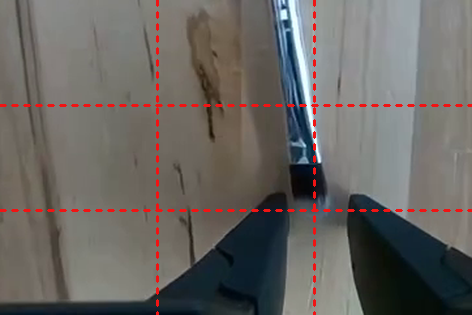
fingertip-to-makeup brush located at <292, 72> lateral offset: left by 0.3 in
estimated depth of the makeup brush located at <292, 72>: 3.9 in
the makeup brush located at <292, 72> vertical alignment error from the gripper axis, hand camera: up by 1.4 in
